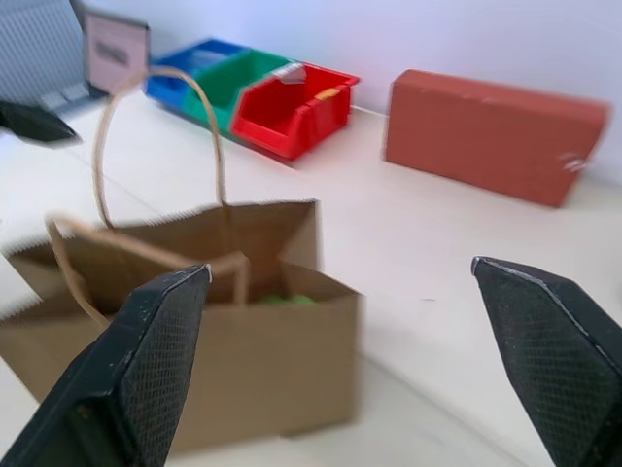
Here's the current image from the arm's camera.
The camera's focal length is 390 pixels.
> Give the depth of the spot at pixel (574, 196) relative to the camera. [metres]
0.484 m
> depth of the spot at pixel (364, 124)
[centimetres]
63.7 cm
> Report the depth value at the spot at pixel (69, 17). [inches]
40.4 in
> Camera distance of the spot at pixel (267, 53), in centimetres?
67.2 cm
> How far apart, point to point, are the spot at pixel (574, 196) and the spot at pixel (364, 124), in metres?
0.319 m
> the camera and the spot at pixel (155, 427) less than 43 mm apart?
no
